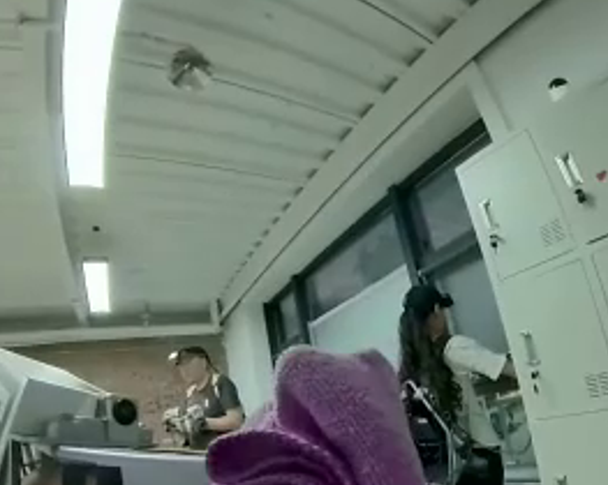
Query: Please tell me the depth of the point at column 310, row 144 as seen from the camera. Answer in m. Round it. Reply in plain English.
Result: The depth of the point at column 310, row 144 is 2.6 m.
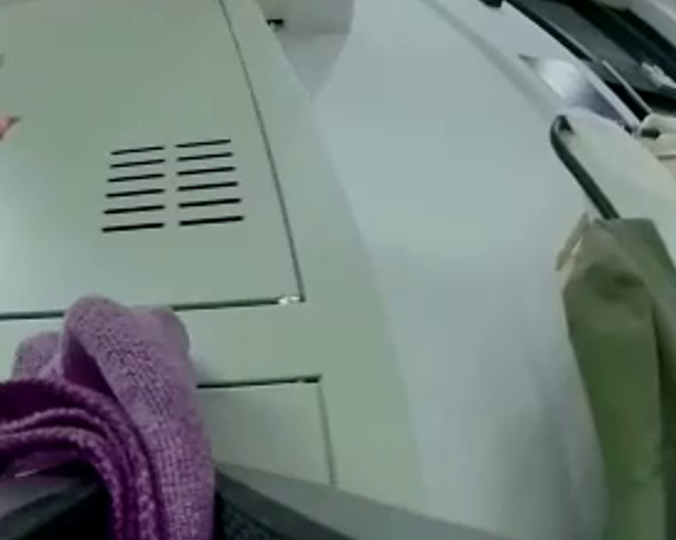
Query: Please tell me the depth of the point at column 475, row 521 as seen from the camera. Answer in m. Round it. Reply in plain English.
Result: The depth of the point at column 475, row 521 is 0.5 m.
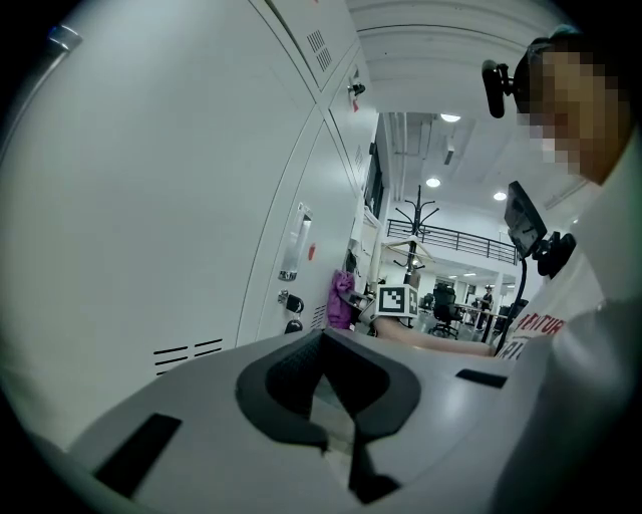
Query: Please tell me the depth of the point at column 459, row 265 as seen from the camera. Answer in m. Round it. Reply in plain English.
Result: The depth of the point at column 459, row 265 is 4.8 m.
